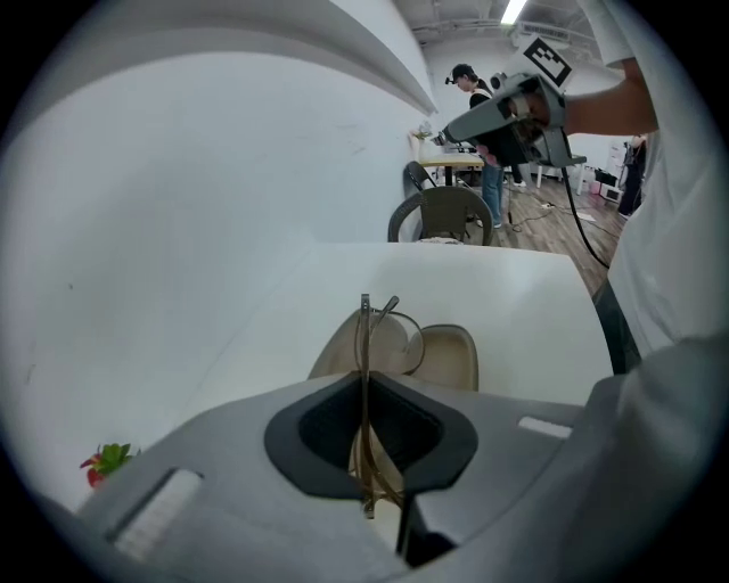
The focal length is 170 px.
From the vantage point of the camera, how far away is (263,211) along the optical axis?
1.099 ft

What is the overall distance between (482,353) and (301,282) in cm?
35.7

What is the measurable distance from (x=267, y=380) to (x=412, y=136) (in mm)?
1894

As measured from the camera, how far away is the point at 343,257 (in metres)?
0.393

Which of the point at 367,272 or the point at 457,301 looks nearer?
the point at 457,301

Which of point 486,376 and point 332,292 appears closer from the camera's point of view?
point 486,376

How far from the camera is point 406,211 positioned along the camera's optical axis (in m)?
0.970

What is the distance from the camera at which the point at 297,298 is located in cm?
33.6

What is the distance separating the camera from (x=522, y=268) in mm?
233

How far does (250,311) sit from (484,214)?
3.381 ft

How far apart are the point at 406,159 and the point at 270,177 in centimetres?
126.8

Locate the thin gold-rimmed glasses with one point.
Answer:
(365, 330)

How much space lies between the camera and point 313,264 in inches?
16.11

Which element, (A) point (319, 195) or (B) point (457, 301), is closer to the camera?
(B) point (457, 301)

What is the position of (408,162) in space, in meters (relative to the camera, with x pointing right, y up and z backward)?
(0.367, 1.075, -1.230)

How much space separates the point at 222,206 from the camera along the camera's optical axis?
255mm

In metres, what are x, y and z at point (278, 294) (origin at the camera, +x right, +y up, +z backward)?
(-0.195, -0.011, -0.364)

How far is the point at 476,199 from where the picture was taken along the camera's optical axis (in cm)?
75.2
